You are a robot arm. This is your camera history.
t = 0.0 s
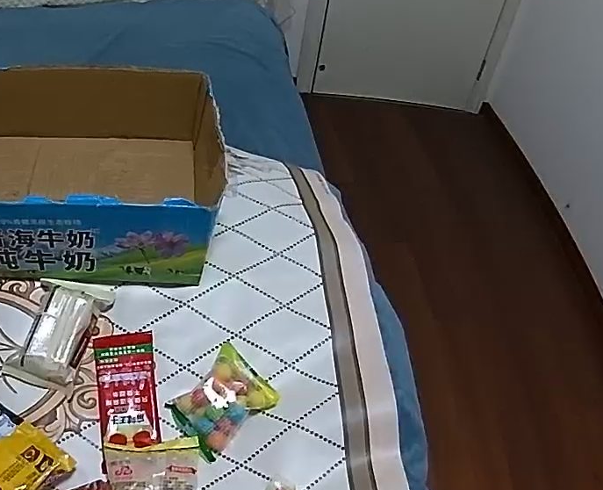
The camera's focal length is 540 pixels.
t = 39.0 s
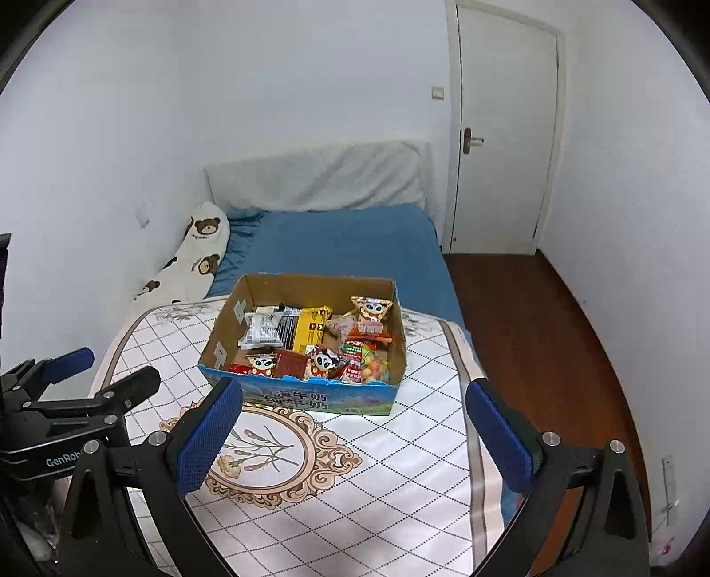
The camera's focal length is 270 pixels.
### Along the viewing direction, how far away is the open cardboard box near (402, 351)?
Approximately 1.5 feet

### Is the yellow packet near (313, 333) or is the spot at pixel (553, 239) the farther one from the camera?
The spot at pixel (553, 239)

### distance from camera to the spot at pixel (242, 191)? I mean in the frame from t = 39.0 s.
Approximately 5.7 feet

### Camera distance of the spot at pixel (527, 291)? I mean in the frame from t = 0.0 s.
Approximately 6.1 feet

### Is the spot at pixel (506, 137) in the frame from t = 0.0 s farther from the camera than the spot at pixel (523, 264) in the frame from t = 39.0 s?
Yes

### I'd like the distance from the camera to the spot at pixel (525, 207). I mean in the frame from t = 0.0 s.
Approximately 7.1 feet

